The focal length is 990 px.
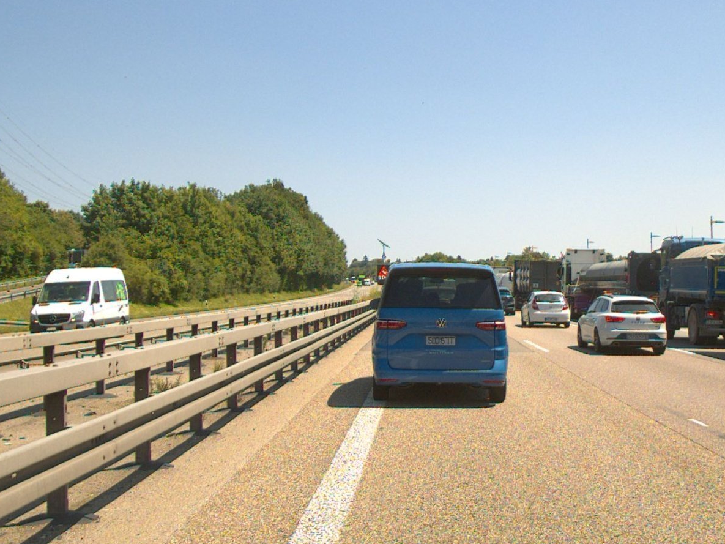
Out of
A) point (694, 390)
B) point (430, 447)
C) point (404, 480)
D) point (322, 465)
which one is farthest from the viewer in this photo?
point (694, 390)

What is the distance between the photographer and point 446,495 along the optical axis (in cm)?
742

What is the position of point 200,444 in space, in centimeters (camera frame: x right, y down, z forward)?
(-160, 164, 997)

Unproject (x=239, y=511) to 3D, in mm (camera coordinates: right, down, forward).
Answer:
(-849, 1589, 6932)

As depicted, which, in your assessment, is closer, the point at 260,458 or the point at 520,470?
the point at 520,470

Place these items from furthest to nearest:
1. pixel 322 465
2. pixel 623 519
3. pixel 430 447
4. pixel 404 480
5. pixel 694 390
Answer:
1. pixel 694 390
2. pixel 430 447
3. pixel 322 465
4. pixel 404 480
5. pixel 623 519

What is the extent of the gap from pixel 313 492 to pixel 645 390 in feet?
29.6

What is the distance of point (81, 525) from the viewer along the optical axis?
21.5ft

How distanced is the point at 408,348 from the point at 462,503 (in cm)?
582

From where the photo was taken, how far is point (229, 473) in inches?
334

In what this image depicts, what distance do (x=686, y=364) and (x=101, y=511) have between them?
16.0 metres

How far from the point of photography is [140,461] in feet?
28.2

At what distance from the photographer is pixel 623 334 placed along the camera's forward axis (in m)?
23.7

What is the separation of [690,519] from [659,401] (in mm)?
7279

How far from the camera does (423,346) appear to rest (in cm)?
1290

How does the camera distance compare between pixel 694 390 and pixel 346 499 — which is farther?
pixel 694 390

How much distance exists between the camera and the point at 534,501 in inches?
282

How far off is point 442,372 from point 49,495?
25.5 feet

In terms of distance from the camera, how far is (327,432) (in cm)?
1071

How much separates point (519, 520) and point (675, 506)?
1.24m

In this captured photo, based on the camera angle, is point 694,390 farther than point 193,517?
Yes

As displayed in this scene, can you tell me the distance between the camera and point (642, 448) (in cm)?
958

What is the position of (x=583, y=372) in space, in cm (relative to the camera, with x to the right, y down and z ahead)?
(420, 183, 1851)
